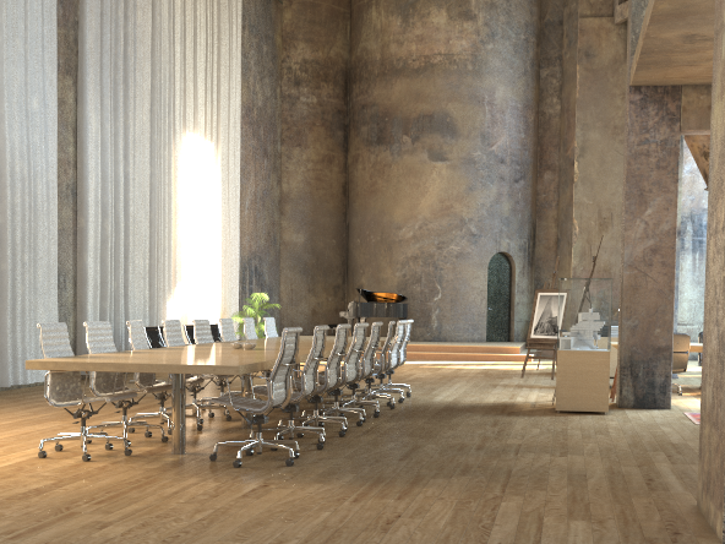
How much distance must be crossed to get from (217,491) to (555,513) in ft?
6.97

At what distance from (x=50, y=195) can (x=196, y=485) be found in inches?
365

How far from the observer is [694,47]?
11.1m

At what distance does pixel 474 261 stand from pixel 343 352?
1723 centimetres

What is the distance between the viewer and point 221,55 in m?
22.6

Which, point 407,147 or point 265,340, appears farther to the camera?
point 407,147

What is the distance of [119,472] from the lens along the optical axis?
7458 millimetres

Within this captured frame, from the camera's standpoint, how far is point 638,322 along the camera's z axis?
510 inches

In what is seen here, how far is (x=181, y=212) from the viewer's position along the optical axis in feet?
66.7

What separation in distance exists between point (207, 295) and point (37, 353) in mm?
7017

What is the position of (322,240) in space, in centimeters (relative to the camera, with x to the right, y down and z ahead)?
(-104, -80, 2850)

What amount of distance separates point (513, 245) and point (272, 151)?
6.51 meters

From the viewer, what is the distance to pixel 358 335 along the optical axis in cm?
1070

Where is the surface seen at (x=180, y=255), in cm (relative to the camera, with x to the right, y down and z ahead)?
(-339, -29, 2026)

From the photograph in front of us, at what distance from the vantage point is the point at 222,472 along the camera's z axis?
752 cm

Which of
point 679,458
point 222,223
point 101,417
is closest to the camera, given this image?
point 679,458

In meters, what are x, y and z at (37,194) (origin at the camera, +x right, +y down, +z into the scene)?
(-4.42, -1.04, 14.88)

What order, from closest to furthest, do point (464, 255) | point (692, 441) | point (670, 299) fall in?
point (692, 441) → point (670, 299) → point (464, 255)

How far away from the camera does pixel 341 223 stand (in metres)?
29.0

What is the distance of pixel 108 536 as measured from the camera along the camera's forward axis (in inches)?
212

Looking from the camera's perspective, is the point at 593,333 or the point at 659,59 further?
the point at 593,333

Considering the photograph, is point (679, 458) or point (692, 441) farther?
point (692, 441)

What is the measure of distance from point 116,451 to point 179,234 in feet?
39.4
